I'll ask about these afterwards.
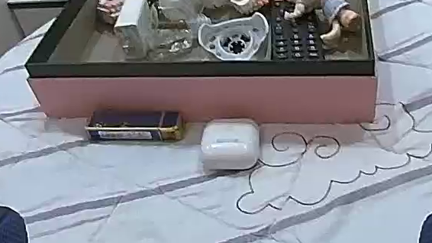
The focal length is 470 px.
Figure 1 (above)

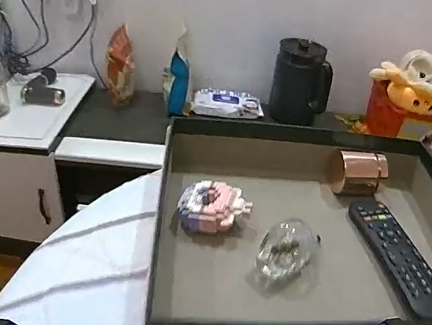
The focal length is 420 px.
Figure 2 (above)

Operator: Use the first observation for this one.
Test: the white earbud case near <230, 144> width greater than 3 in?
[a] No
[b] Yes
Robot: [a] No
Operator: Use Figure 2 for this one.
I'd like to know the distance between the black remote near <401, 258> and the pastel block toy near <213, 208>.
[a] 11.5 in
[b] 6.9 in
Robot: [b] 6.9 in
